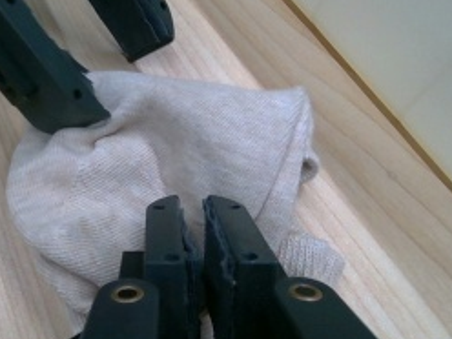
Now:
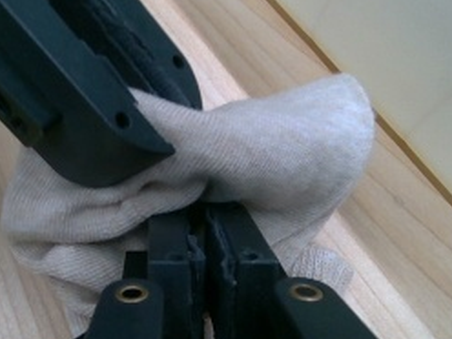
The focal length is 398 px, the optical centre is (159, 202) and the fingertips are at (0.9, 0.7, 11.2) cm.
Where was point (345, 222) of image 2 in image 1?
[342, 194]
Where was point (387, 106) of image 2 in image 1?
[383, 89]
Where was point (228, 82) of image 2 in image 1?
[232, 61]
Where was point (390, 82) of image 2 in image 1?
[387, 65]
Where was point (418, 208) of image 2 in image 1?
[409, 182]
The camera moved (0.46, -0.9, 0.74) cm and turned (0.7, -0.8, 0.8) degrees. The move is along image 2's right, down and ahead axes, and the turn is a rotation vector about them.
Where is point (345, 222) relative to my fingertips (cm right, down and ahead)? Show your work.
Match in image 1: (342, 194)
Lens distortion: small
Without the rotation = (342, 194) rotated by (-0.7, 0.8, -0.8) degrees = (349, 196)
Shift in y = 196 − 222 = -26 px
Pixels from centre = 196 − 202 = -6 px
Depth = (focal length × move down − pixels from centre × move ahead) ÷ shift = (398 × (-0.9) − (-6) × 0.74) ÷ (-26) = (-358.2 − (-4.44)) ÷ (-26) = -353.76 ÷ (-26) = 13.6 cm
Right of the camera = (x − centre x) × depth ÷ focal length = (345 − 159) × 13.6 ÷ 398 = 6.4 cm
Down from the camera = (y − centre y) × depth ÷ focal length = (222 − 202) × 13.6 ÷ 398 = 0.7 cm
From the fingertips = (right, down, depth) − fingertips = (6.4, 0.7, 13.6) − (0.9, 0.7, 11.2) = (5.5, 0.0, 2.4) cm
If I closed now, would that point be between the fingertips? no
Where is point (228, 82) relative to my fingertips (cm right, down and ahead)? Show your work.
Match in image 1: (232, 61)
Lens distortion: small
Without the rotation = (232, 61) rotated by (-0.7, 0.8, -0.8) degrees = (235, 65)
Shift in y = 65 − 82 = -17 px
Pixels from centre = 65 − 202 = -137 px
Depth = (focal length × move down − pixels from centre × move ahead) ÷ shift = (398 × (-0.9) − (-137) × 0.74) ÷ (-17) = (-358.2 − (-101.38)) ÷ (-17) = -256.82 ÷ (-17) = 15.1 cm
Right of the camera = (x − centre x) × depth ÷ focal length = (228 − 159) × 15.1 ÷ 398 = 2.6 cm
Down from the camera = (y − centre y) × depth ÷ focal length = (82 − 202) × 15.1 ÷ 398 = -4.6 cm
From the fingertips = (right, down, depth) − fingertips = (2.6, -4.6, 15.1) − (0.9, 0.7, 11.2) = (1.7, -5.3, 3.9) cm
If I closed now, would that point be between the fingertips? no
